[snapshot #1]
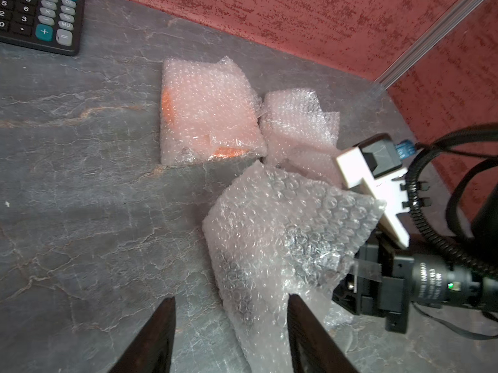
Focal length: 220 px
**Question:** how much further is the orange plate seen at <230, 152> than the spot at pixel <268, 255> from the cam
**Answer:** I'd say 4.4in.

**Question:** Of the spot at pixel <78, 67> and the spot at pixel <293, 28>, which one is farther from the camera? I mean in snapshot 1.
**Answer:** Probably the spot at pixel <293, 28>.

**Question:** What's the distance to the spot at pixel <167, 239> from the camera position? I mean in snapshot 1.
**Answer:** 9.3in.

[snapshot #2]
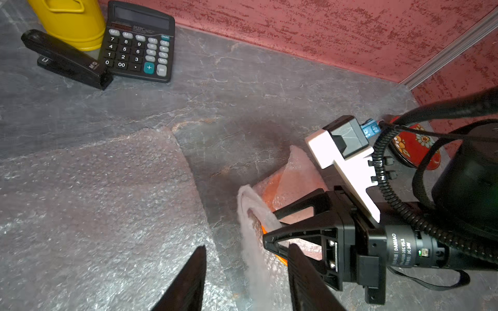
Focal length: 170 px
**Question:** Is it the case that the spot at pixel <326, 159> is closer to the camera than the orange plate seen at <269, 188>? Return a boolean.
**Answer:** true

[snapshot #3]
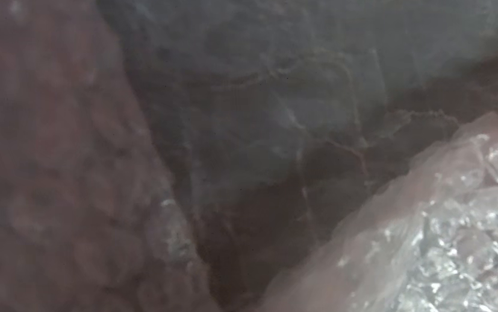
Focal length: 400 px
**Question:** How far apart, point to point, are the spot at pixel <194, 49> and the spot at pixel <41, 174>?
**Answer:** Around 1.3in.

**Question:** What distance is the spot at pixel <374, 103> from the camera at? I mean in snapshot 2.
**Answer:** Looks like 21.5in.

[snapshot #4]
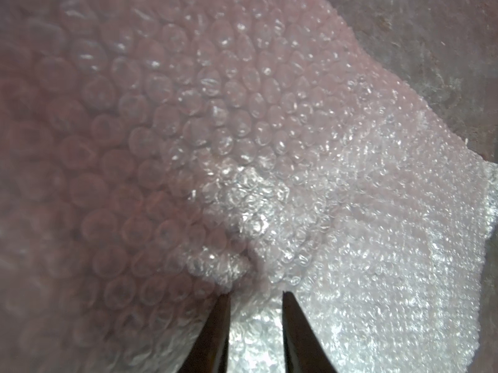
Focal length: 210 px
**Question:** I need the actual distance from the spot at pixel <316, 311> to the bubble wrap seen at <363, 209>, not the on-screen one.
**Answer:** Around 2.7in.

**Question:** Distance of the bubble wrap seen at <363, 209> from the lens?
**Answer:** That's 5.4in.

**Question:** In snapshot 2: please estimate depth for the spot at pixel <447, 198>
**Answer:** Close to 5.5in.

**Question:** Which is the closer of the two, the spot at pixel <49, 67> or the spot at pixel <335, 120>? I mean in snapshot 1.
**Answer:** Closer: the spot at pixel <49, 67>

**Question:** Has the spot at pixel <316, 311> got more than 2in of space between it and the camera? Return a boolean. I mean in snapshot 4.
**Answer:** true

